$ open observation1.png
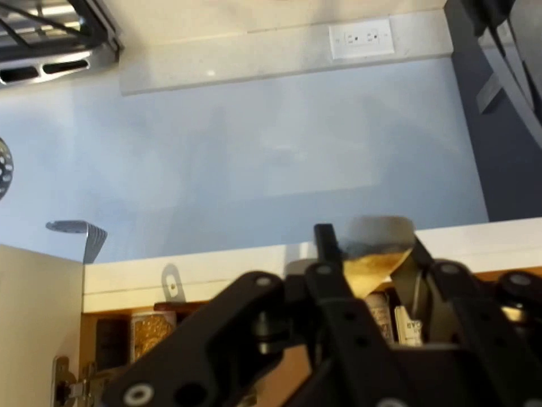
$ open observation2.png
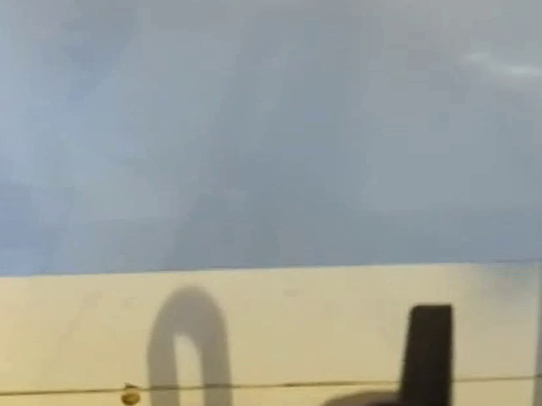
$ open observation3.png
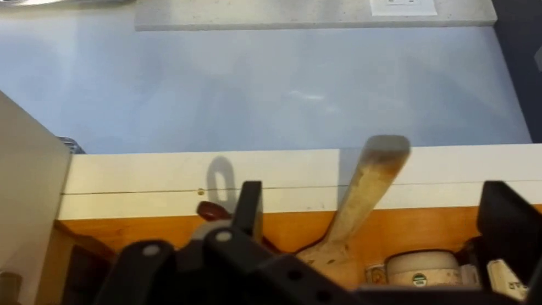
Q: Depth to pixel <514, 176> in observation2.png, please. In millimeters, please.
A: 585 millimeters
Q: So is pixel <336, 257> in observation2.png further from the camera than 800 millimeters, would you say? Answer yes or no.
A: no
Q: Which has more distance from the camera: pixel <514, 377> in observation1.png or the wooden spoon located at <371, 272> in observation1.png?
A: the wooden spoon located at <371, 272> in observation1.png
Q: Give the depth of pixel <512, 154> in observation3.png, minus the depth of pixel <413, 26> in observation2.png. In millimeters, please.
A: -333 millimeters
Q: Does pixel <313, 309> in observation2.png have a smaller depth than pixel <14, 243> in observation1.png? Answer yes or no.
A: yes
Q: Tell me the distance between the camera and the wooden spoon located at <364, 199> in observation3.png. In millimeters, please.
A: 249 millimeters
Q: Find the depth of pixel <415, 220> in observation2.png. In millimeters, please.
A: 586 millimeters
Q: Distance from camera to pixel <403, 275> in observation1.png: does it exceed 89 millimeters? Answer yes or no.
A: yes
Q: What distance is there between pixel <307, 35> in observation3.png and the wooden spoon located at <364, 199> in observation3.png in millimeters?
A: 563 millimeters
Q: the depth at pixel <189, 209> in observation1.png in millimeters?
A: 800 millimeters
